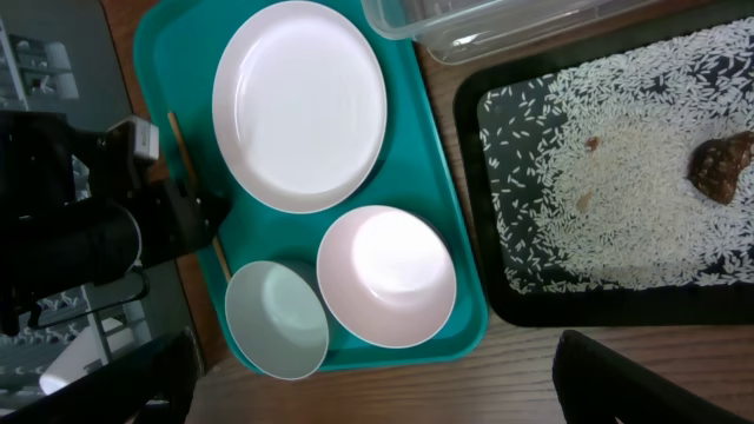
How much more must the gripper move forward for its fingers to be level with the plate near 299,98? About 29.4 cm, forward only.
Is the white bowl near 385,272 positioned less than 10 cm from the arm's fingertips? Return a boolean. False
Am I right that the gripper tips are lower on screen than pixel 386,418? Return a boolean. False.
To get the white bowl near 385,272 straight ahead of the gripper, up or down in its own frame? Move down.
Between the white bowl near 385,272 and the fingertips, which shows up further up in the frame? In the frame, the white bowl near 385,272 appears further up.
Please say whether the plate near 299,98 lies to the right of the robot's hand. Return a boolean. False
